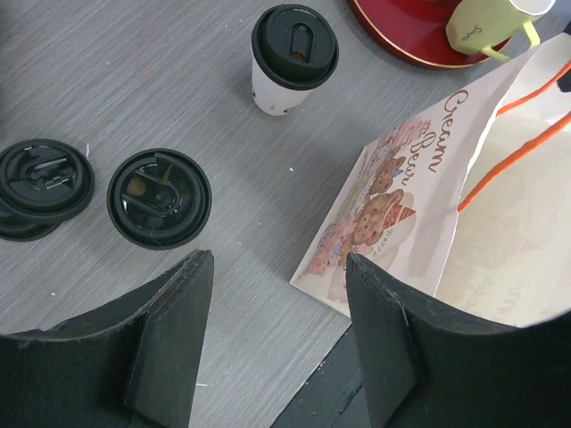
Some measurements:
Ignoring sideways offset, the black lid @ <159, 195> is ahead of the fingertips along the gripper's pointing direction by 123 millimeters.
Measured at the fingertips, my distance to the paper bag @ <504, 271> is 252 millimeters.
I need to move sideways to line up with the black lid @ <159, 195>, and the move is 104 millimeters to the left.
